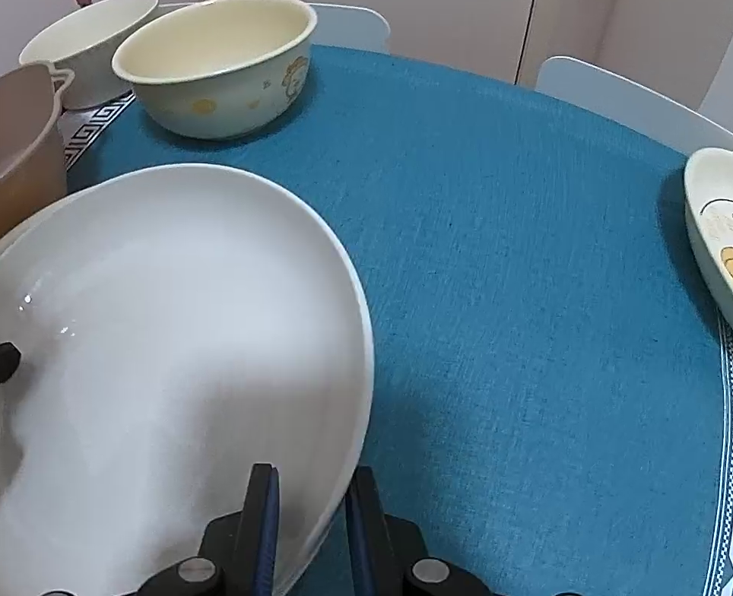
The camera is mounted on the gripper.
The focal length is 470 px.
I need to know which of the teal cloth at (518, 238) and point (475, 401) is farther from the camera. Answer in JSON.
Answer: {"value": "teal cloth at (518, 238)"}
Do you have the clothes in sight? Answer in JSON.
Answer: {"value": false}
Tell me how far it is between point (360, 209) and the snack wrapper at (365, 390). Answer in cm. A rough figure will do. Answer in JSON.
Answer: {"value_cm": null}
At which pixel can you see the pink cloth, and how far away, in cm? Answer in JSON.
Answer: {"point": null, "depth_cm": null}
